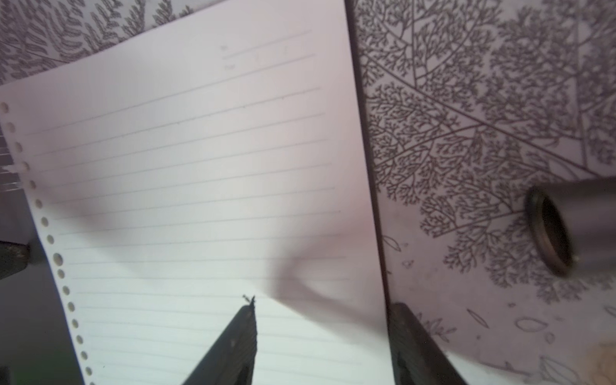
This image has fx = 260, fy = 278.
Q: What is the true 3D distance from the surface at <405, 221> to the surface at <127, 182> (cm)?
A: 12.2 cm
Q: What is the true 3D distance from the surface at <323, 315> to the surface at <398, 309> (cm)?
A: 3.2 cm
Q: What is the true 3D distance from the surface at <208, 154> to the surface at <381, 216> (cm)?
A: 7.2 cm
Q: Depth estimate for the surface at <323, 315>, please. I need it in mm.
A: 109 mm
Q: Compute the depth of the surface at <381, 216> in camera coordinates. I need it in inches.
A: 3.7 in
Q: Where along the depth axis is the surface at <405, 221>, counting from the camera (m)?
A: 0.091 m
